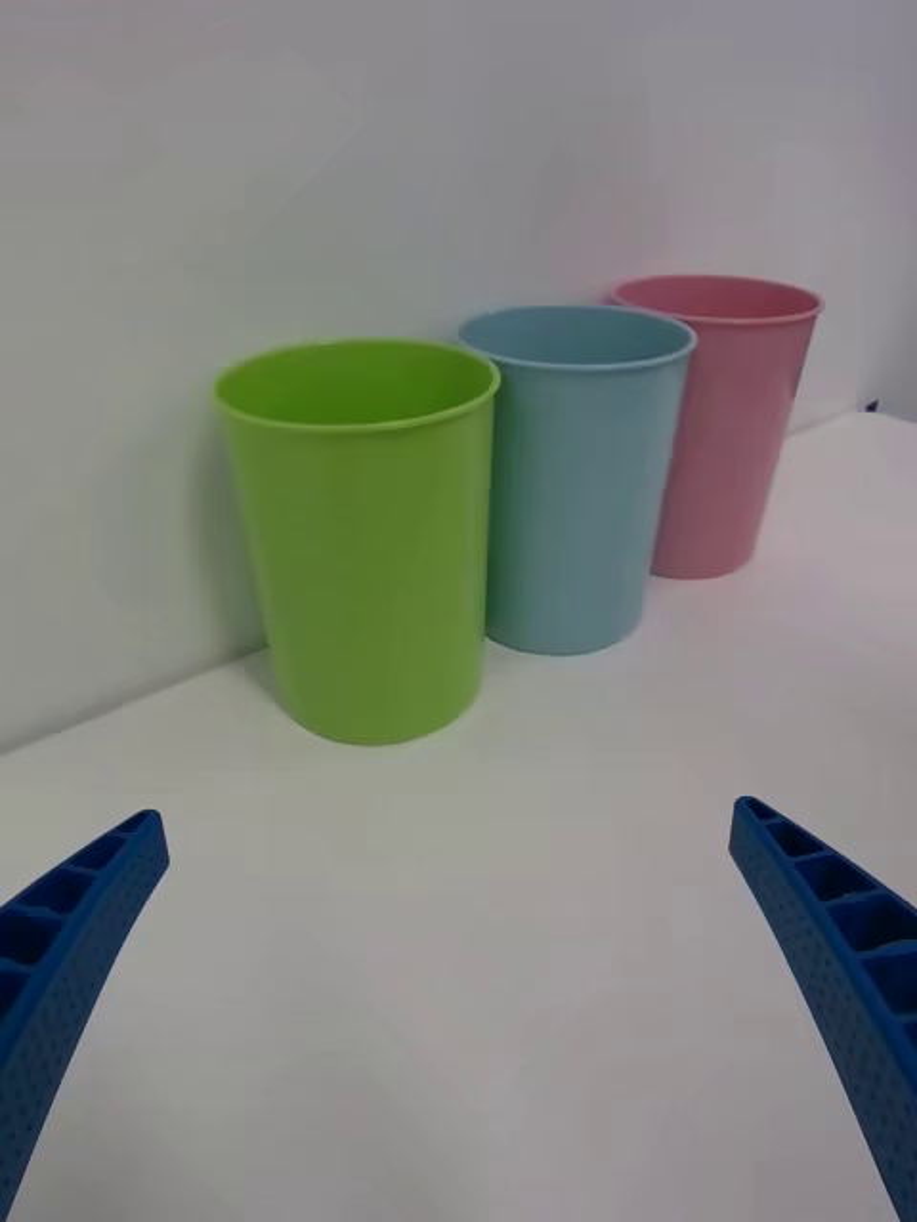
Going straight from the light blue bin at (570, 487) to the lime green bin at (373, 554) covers 15.3 centimeters.
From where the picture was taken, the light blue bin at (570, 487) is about 49.5 centimeters away.
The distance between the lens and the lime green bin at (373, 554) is 41.6 centimeters.
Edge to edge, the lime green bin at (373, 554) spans 14.3 centimeters.
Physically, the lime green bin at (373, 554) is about 26.8 centimeters in length.
